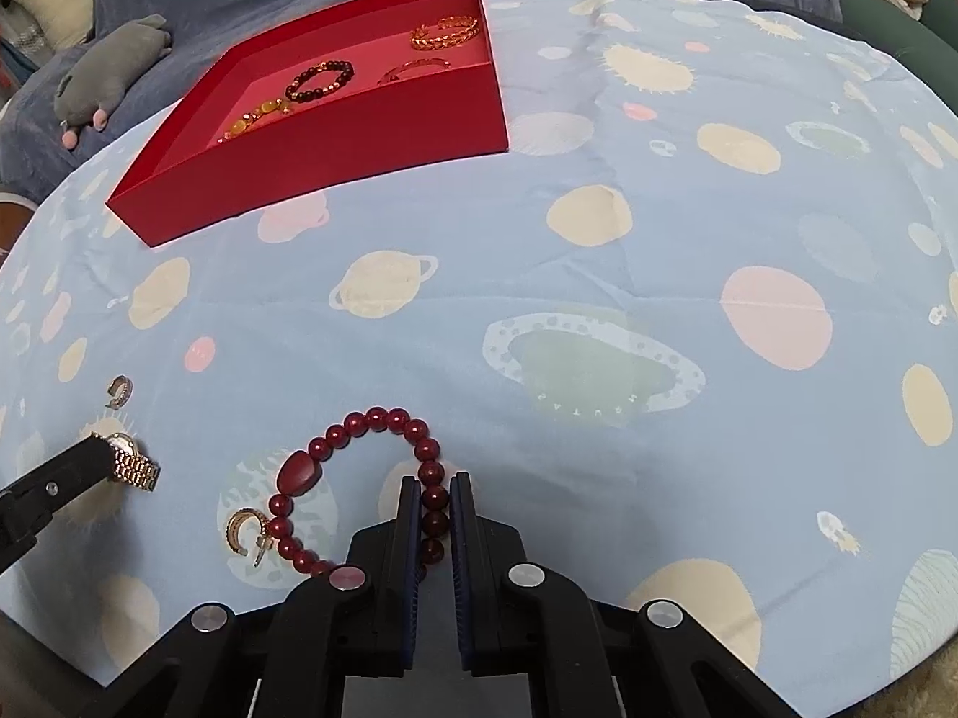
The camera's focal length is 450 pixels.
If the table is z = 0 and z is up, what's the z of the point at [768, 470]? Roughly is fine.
It's 0 cm up.
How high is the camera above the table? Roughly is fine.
The camera is at 13 cm.
